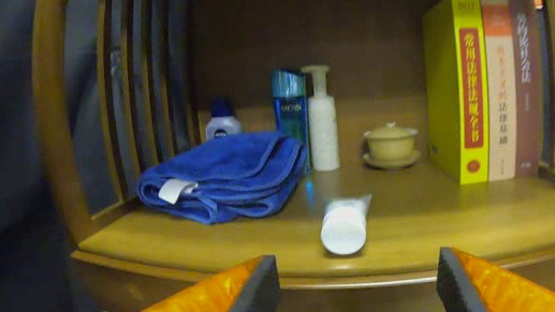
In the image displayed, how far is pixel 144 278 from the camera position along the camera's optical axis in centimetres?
30.6

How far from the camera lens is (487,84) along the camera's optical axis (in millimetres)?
390

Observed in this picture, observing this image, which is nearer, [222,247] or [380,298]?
[380,298]

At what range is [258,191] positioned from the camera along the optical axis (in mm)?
395

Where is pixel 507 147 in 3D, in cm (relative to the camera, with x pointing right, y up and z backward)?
(30.6, 0.7, -40.2)

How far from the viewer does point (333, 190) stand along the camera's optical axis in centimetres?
47.1

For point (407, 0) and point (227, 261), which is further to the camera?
point (407, 0)

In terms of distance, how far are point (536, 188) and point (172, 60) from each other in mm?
598

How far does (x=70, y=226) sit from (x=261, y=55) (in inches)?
18.13

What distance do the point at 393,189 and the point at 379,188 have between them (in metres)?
0.020

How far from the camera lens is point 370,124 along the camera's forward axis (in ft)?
1.989

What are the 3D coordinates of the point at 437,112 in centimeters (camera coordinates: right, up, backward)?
(25.1, 7.8, -51.1)

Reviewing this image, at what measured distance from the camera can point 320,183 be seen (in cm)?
50.3

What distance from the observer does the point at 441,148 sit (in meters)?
0.502

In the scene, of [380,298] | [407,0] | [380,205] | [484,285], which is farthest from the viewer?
[407,0]

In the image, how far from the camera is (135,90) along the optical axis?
495 millimetres

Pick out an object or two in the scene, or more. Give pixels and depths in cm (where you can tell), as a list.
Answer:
- small bottle (221, 122): 60.8 cm
- countertop (478, 218): 32.0 cm
- white tube (345, 225): 29.4 cm
- little lidded cup (391, 145): 53.1 cm
- white pump bottle (321, 118): 57.1 cm
- cabinet (54, 72)

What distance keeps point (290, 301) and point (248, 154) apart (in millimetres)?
221
